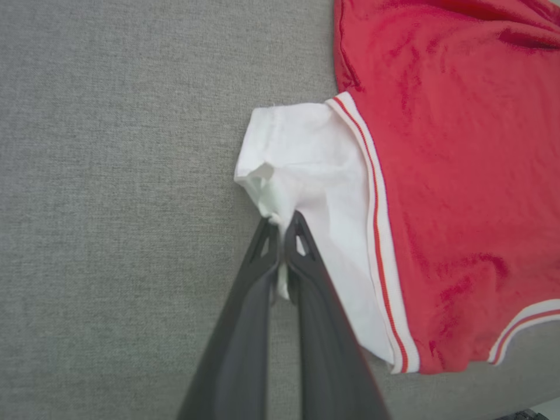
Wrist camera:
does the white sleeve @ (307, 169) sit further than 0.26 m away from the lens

Nope.

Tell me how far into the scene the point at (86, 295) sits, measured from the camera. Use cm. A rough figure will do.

13 cm.

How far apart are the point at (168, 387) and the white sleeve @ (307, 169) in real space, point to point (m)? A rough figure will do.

0.13 m.

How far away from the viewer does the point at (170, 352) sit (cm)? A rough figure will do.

14 cm.

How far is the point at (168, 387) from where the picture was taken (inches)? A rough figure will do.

5 in.

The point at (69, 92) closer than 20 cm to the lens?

Yep.

